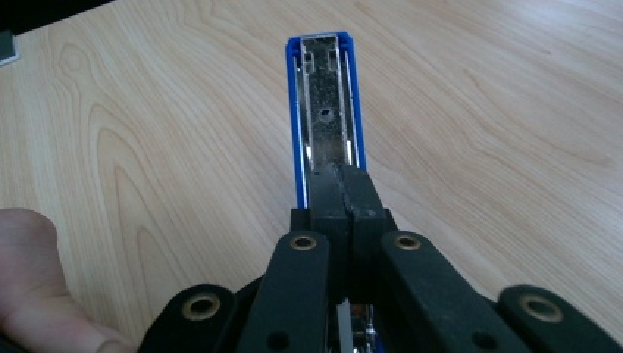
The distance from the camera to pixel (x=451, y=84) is 211mm.
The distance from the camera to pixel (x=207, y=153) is 194mm.
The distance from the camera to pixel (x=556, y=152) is 175mm.
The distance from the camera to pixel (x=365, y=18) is 261mm.
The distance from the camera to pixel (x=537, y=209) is 157mm.
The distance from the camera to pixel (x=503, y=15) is 249mm.
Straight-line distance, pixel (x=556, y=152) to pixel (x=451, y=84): 73mm.
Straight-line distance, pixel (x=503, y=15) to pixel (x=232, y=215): 255mm.
